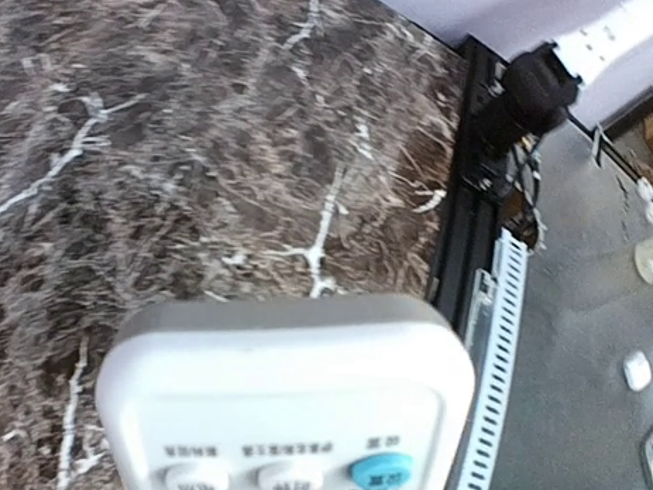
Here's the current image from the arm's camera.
Would you say the spot at 477,208 or the spot at 107,469 is farther from the camera?
The spot at 477,208
If you measured straight from the spot at 412,204 to the spot at 631,178 with a ruler, what would you get?
22.2 in
Work out which of the spot at 433,89 and the spot at 412,204 is closer to the camera.
The spot at 412,204
At what distance from the camera does the spot at 631,178 appear?
30.4 in
Give me the direct distance from the spot at 107,469 to the spot at 188,163.
9.8 in
distance from the spot at 433,89 to the spot at 477,208?
6.6 in
Between the spot at 188,163 and the spot at 35,390, which is at greater depth?
The spot at 188,163
